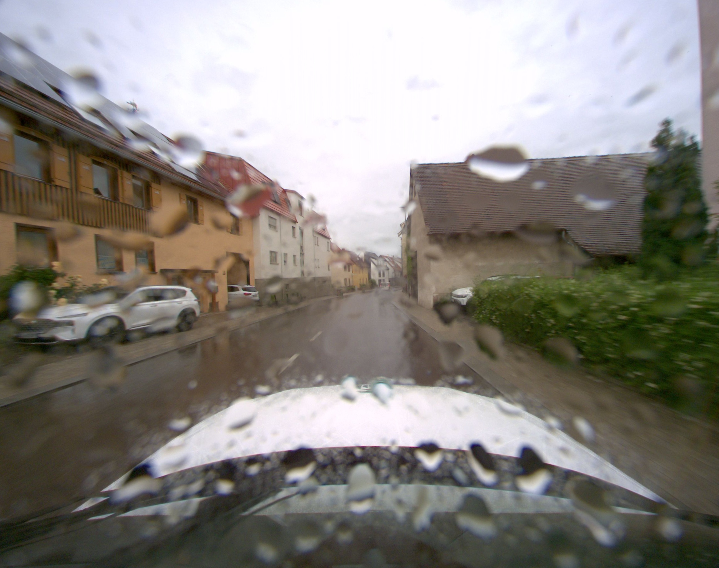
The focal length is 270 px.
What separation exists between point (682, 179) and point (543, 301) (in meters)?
3.05

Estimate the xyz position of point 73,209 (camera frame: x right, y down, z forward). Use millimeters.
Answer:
(-9674, -2402, 8941)

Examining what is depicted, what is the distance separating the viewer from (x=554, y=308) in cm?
473

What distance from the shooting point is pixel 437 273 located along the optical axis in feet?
48.1

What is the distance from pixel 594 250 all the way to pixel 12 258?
816 inches

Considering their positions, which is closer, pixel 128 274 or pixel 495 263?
pixel 128 274

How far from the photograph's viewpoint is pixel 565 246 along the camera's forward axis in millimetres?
14075

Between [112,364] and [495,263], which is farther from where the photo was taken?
[495,263]

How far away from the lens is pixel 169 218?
1292 centimetres

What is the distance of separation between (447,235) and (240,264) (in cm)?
1491

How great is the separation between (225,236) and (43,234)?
30.2ft

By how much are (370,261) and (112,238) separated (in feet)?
229

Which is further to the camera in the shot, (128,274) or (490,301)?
(128,274)

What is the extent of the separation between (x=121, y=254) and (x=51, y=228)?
2259 mm

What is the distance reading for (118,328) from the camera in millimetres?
7390

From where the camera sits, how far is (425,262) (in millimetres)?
15944

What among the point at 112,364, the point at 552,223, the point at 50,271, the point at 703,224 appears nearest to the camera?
the point at 703,224

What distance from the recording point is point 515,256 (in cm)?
1440

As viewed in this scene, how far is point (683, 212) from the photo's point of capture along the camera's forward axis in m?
4.64

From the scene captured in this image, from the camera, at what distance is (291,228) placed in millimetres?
26598

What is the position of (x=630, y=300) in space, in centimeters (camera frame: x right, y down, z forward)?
(324, 22, 327)

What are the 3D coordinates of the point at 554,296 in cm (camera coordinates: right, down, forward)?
(318, 23, 452)

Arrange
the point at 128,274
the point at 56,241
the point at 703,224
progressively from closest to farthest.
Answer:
the point at 703,224
the point at 56,241
the point at 128,274
